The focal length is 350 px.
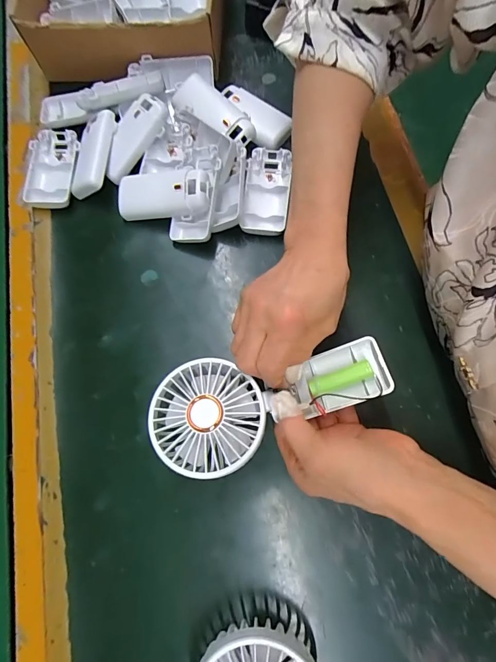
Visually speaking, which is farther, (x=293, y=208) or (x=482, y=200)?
(x=293, y=208)

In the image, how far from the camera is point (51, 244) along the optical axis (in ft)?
1.177

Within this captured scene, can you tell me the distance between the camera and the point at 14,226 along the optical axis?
36.1 cm

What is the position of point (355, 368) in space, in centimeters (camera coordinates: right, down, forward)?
(8.1, 2.8, 26.2)

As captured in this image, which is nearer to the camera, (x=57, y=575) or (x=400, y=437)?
(x=400, y=437)

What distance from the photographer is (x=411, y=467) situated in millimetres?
213

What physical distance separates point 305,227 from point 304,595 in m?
0.275

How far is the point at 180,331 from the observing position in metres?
0.326

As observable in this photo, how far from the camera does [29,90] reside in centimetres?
43.5

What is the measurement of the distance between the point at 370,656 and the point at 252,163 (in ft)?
1.412

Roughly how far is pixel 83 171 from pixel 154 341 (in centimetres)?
20.2

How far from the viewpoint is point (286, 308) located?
0.229 meters

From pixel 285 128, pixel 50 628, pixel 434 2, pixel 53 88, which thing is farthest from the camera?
pixel 53 88

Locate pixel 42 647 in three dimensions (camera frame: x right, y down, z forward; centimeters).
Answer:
(-15.1, 23.3, 25.7)

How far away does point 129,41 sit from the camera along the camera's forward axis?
373mm

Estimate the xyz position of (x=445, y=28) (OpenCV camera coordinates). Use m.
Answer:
(0.125, -0.192, 0.221)

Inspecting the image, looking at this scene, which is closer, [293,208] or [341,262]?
[341,262]

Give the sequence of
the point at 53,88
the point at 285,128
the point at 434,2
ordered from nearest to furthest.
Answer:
1. the point at 434,2
2. the point at 285,128
3. the point at 53,88

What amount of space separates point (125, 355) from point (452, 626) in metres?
0.329

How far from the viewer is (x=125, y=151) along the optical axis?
36.6cm

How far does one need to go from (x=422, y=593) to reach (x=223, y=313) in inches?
10.62

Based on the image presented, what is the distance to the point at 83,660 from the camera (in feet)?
0.838

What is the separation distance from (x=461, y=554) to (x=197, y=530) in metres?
0.182
